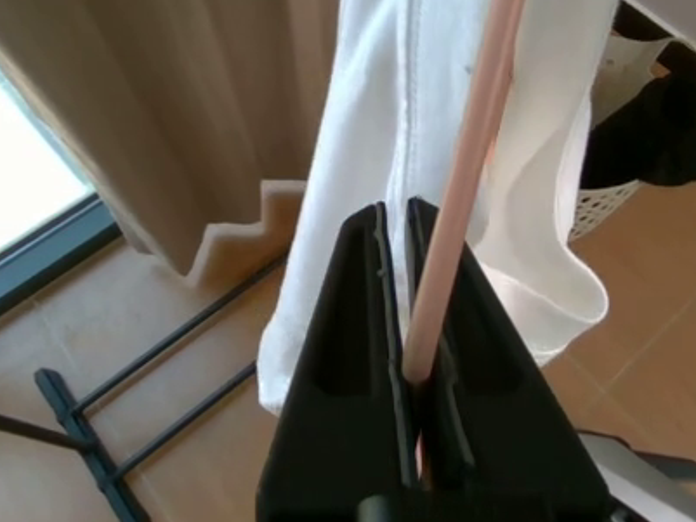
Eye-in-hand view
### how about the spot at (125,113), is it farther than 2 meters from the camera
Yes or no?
No

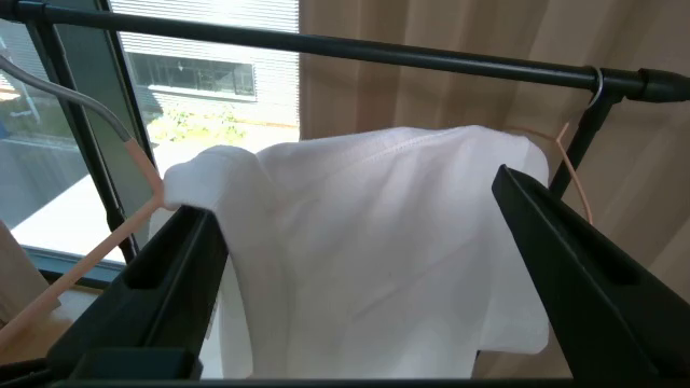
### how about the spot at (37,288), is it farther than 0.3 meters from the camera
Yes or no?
Yes

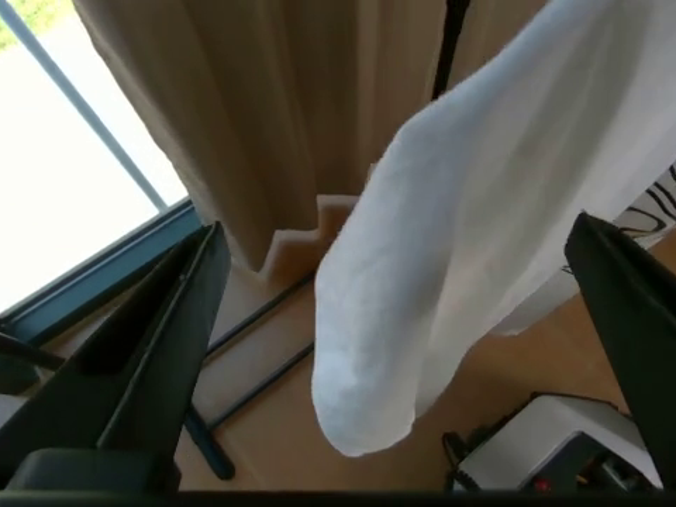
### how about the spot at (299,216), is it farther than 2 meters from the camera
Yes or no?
No

